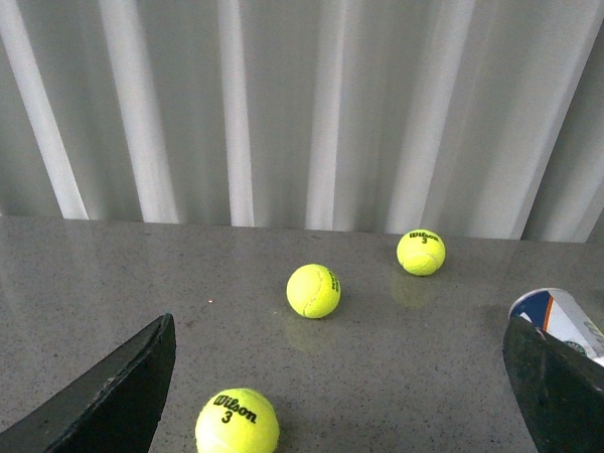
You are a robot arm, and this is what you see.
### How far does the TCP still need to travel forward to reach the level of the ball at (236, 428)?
0.120m

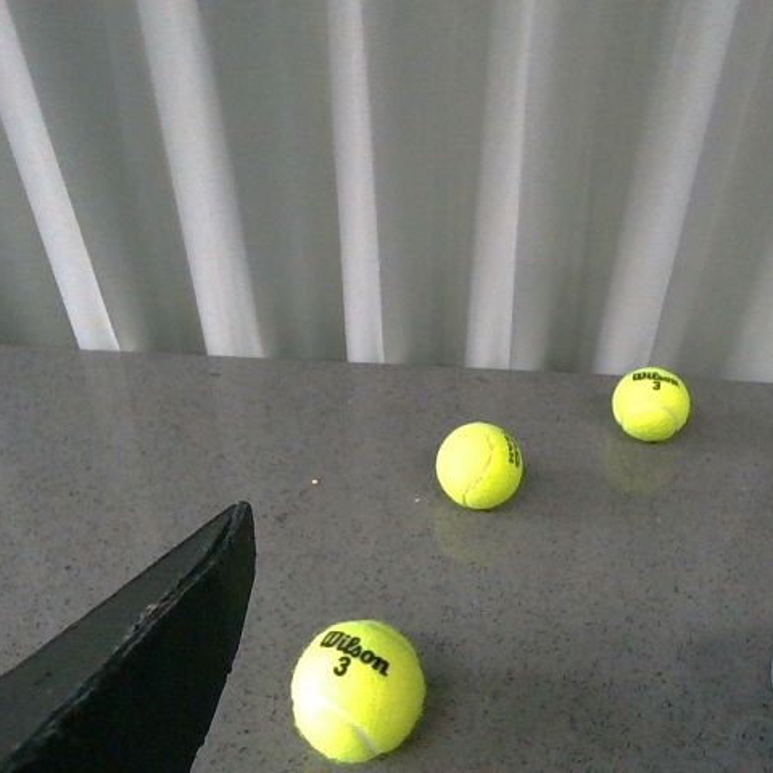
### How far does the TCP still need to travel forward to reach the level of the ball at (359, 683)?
0.122m

